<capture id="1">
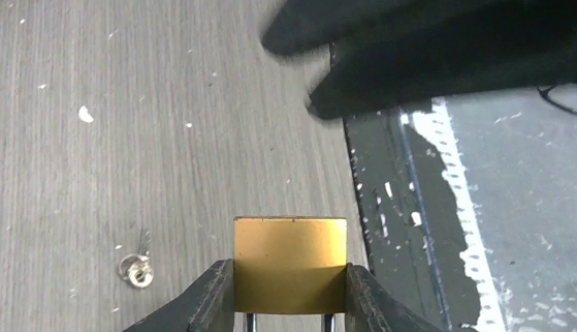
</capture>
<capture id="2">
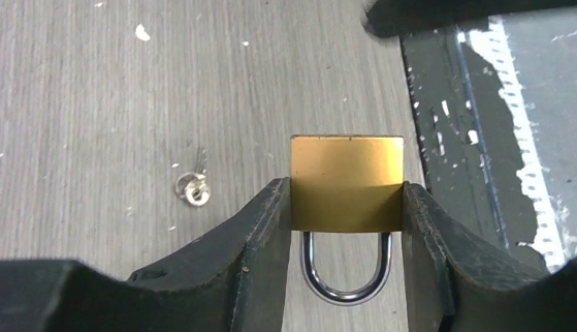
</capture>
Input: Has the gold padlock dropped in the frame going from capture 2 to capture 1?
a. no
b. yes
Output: b.
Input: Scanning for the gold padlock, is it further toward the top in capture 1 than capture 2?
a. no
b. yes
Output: a.
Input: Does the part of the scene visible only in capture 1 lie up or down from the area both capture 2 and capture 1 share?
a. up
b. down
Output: a.
